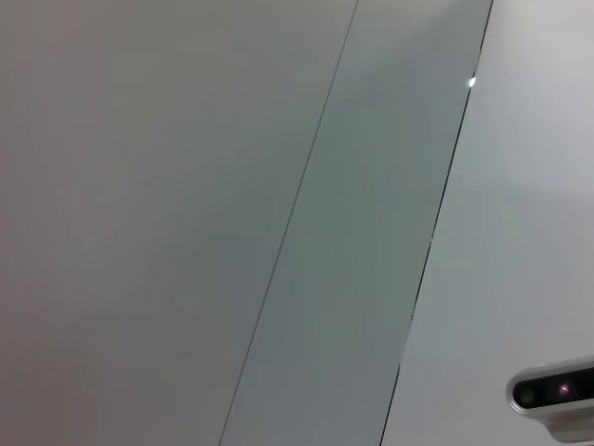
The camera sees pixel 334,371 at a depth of 72.4cm.
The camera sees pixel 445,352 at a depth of 87.8cm.
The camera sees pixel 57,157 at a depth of 38.0cm.
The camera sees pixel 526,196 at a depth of 89.6cm.
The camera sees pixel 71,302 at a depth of 40.3cm.
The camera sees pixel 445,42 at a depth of 86.2cm.
